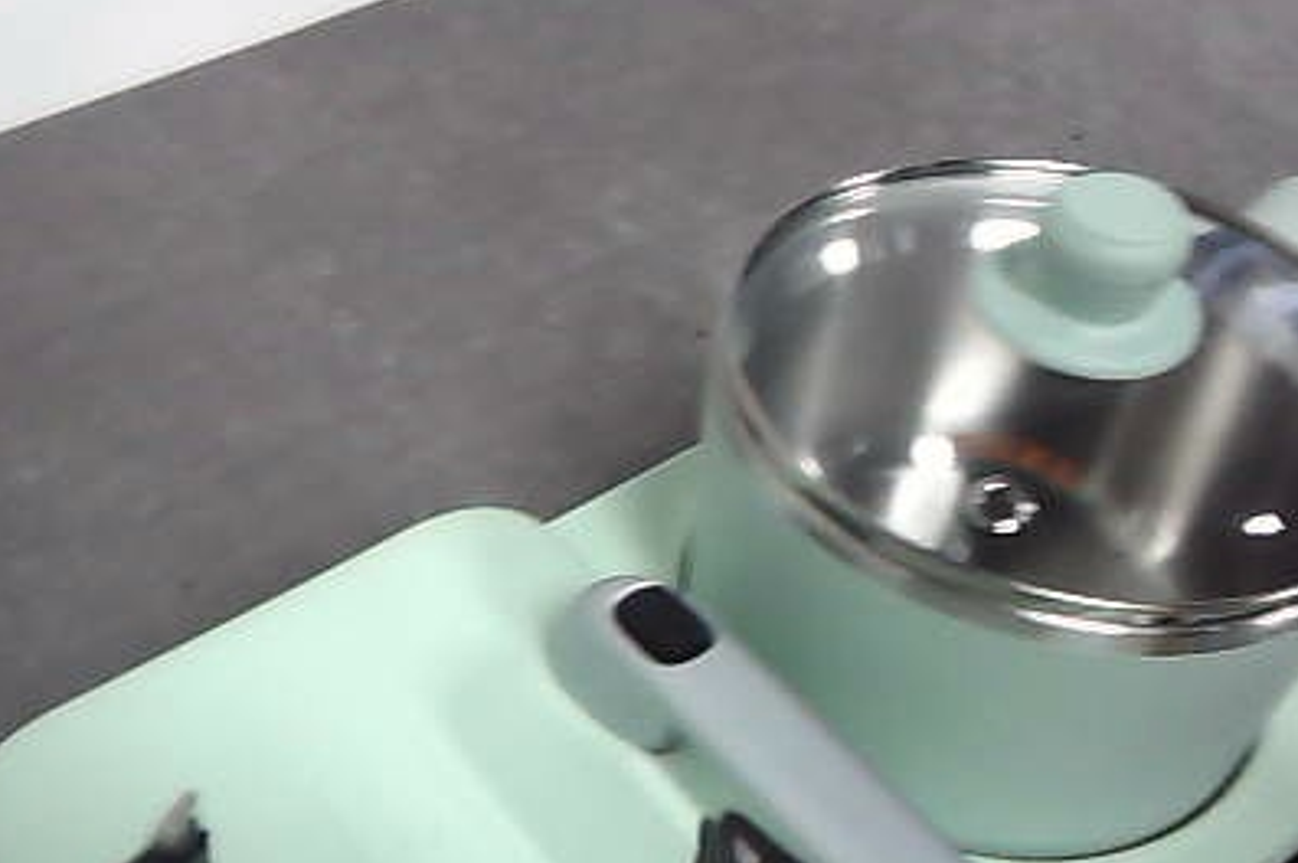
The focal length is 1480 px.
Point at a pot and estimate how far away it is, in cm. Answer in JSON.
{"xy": [933, 371], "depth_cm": 37.7}
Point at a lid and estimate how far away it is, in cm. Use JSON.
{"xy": [1057, 361], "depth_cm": 32.8}
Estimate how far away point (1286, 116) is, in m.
0.687
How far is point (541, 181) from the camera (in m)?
0.656
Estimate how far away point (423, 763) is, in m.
0.341
